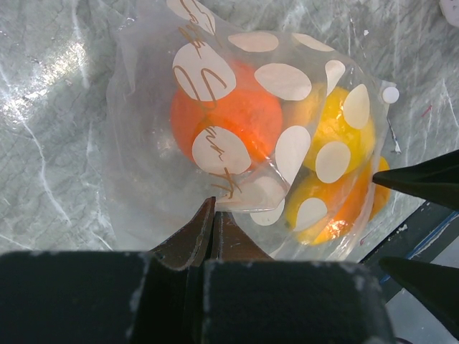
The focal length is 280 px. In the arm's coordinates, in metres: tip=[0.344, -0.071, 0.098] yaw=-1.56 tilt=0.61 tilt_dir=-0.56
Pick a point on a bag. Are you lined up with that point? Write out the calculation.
Bag: pixel (262, 121)
Going straight down, the gripper lands at: (183, 157)
Gap right in the picture ≈ 0.031 m
Gap up in the picture ≈ 0.042 m
Picture right, in the arm's axes = (cos(yaw), sin(yaw)) = (cos(-1.56), sin(-1.56)) = (0.011, -1.000)
Picture up, in the arm's axes = (-sin(yaw), cos(yaw)) = (1.000, 0.011)
Move = gap right × picture right + gap up × picture up = 0.031 × (0.011, -1.000) + 0.042 × (1.000, 0.011) = (0.042, -0.031) m
Target = tip + move = (0.344, -0.071) + (0.042, -0.031) = (0.386, -0.102) m
Length of the move = √(0.042² + (-0.031)²) = 0.052 m
Lined up (within 0.02 m)? 0.052 ≥ 0.02, so no
